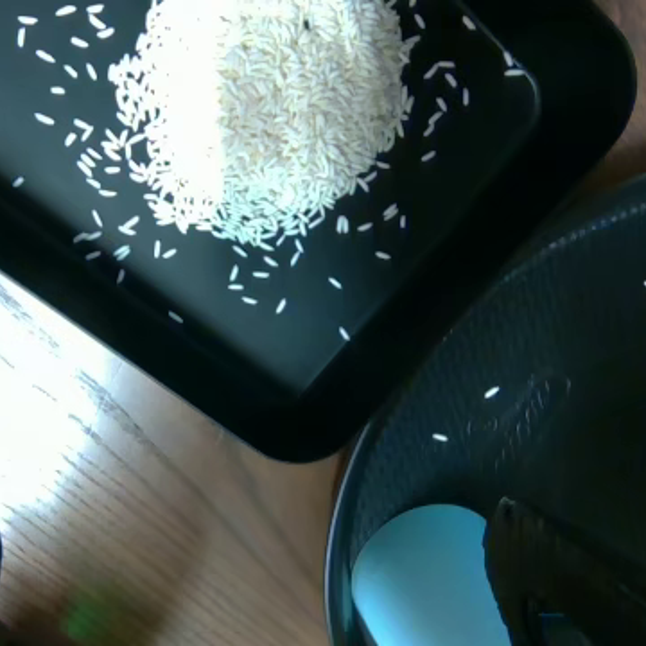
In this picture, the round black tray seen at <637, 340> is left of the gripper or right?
Right.
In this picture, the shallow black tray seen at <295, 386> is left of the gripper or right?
Right.
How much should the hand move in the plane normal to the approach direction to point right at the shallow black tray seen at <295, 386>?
22 mm right, then 63 mm down.
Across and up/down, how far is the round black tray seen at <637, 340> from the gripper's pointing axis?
177 mm right, then 49 mm down.
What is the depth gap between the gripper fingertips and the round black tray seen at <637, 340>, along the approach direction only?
About 160 mm.
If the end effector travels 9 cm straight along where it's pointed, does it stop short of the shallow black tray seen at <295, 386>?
Yes.
